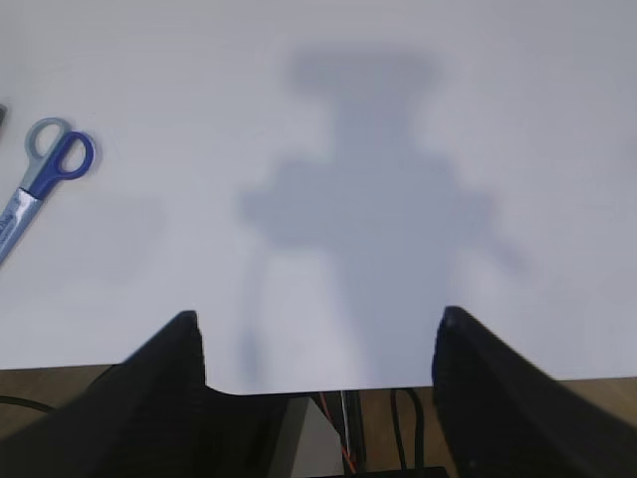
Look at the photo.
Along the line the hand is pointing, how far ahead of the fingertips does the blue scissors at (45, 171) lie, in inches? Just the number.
9.1

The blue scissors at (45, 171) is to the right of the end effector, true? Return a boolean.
False

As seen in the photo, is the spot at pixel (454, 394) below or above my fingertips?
Below

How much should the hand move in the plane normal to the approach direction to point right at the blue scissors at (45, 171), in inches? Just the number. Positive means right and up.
[-7.2, -1.5]

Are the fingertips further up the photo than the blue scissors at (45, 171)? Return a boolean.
False

